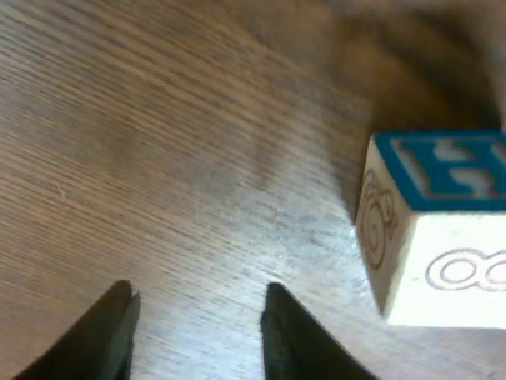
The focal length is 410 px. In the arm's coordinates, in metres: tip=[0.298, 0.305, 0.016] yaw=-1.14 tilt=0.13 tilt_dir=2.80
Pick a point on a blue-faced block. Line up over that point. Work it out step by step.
Blue-faced block: pixel (472, 221)
Going straight down, the gripper lands at: (203, 233)
Offset right in the image ~ 0.048 m
Offset up in the image ~ 0.033 m
Image right, in the arm's axes = (cos(yaw), sin(yaw)) = (cos(-1.14), sin(-1.14)) = (0.418, -0.909)
Image up, in the arm's axes = (-sin(yaw), cos(yaw)) = (0.909, 0.418)
Move = offset right * image right + offset up * image up = 0.048 * (0.418, -0.909) + 0.033 * (0.909, 0.418) = (0.050, -0.030) m
New position = tip + move = (0.298, 0.305) + (0.050, -0.030) = (0.348, 0.275) m
Distance to move = sqrt(0.050**2 + (-0.030)**2) = 0.058 m
Already lined up (within 0.02 m)? 0.058 >= 0.02, so no
